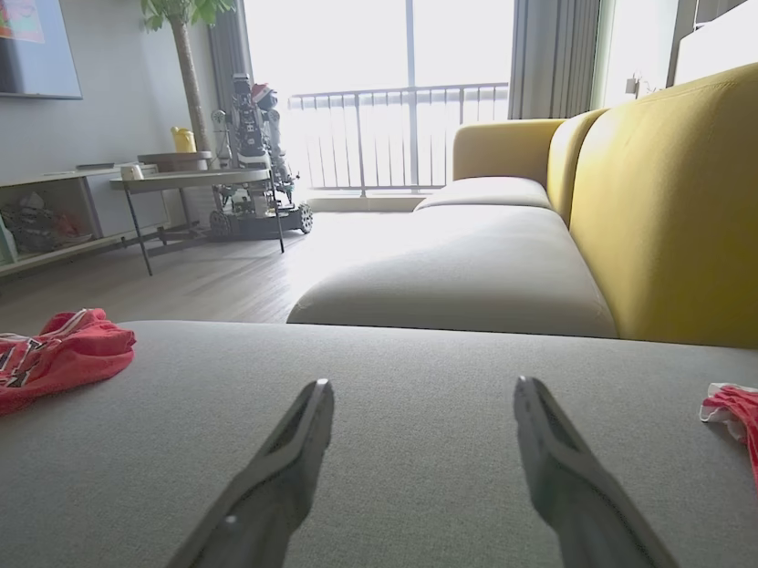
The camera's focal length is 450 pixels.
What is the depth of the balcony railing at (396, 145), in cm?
347.4
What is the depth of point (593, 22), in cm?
295.5
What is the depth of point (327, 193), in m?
3.918
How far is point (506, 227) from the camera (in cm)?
117.9
